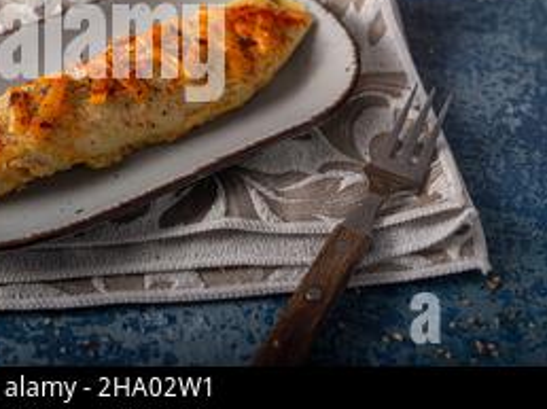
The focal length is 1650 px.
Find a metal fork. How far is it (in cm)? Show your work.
Location: (355, 234)
Edge pixels: (272, 365), (448, 96)
Span in the image = sqrt((448 - 272)**2 + (365 - 96)**2) = 321 px
True span ~ 14.6 cm
Depth = focal length * true span / span in the image = 1650 * 14.6 / 321 = 75.0 cm
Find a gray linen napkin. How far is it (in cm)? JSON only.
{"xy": [109, 255], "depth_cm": 77.3}
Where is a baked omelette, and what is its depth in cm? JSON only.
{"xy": [92, 109], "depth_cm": 79.0}
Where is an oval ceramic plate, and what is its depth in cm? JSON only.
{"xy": [85, 185], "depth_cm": 78.7}
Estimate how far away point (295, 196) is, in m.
0.792
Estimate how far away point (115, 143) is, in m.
0.791
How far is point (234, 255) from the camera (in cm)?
76.9
